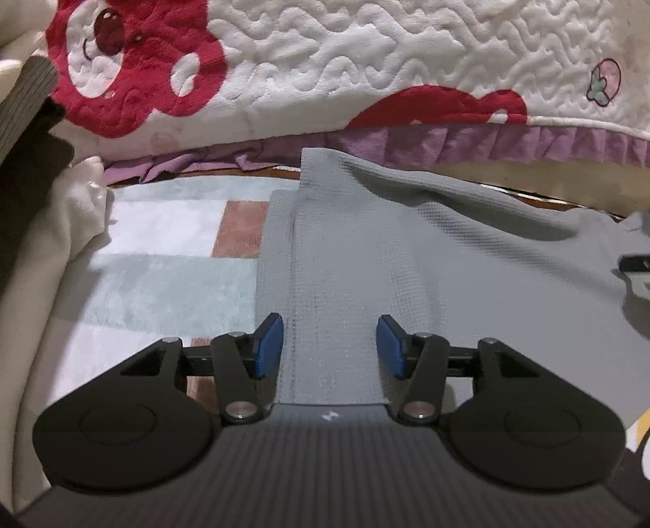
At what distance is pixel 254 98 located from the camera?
0.23 metres

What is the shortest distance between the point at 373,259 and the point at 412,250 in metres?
0.03

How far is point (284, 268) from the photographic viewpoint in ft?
0.59

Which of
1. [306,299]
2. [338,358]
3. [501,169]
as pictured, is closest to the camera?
[338,358]

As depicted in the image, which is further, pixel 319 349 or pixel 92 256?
pixel 92 256

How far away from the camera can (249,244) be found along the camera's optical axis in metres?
0.21

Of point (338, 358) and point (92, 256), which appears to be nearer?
point (338, 358)

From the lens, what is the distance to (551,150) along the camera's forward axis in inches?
10.72

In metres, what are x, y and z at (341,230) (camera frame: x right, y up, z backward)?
(0.008, 0.014, -0.204)

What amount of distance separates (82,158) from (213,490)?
13.92 inches

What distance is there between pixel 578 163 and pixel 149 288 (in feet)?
1.56

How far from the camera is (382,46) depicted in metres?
0.21

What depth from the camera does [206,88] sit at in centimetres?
22.5

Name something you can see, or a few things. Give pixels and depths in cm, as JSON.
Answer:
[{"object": "pale patchwork rug", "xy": [163, 252], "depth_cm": 19.6}, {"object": "grey garment", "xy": [406, 252], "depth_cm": 20.0}]

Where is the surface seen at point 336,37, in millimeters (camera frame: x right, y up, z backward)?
(6, 176, -205)

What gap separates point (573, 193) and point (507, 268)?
257 mm

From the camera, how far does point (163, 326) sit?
0.513ft

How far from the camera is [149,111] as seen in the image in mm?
226
